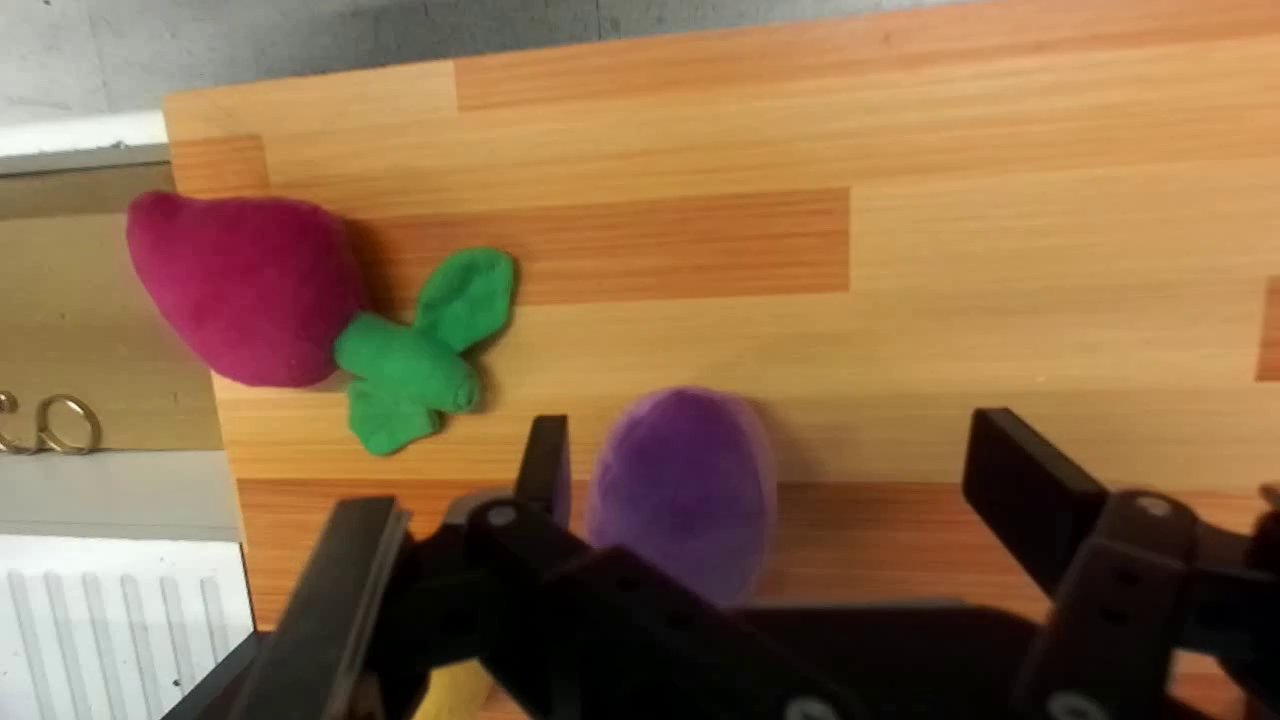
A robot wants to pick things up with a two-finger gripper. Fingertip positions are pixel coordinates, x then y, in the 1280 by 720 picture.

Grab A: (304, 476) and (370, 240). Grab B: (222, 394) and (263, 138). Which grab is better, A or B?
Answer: B

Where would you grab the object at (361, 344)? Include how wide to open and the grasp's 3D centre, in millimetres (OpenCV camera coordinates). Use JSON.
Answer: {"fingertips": [[311, 414], [347, 177]], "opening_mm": 81, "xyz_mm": [-102, -20, 239]}

